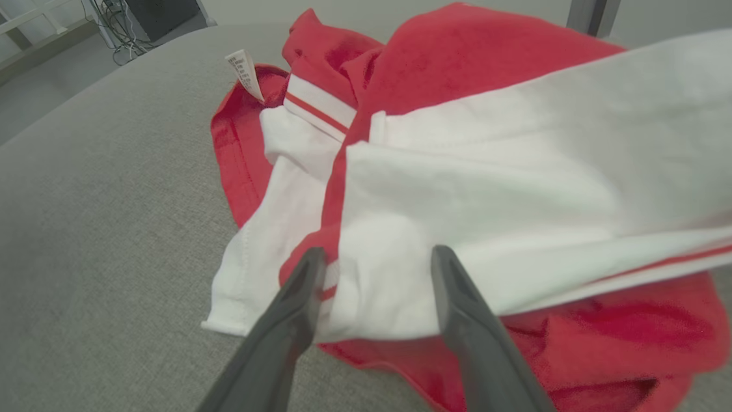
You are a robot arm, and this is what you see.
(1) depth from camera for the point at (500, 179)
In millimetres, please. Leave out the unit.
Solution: 98
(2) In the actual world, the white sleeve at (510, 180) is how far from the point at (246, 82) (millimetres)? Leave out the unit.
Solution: 190
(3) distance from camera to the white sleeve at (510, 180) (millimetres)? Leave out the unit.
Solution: 97
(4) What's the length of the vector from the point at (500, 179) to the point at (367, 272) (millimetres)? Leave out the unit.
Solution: 50
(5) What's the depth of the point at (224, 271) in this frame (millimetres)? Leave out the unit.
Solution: 146
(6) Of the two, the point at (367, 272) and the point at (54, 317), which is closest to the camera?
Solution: point at (367, 272)
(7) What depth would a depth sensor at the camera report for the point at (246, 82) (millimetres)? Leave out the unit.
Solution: 221
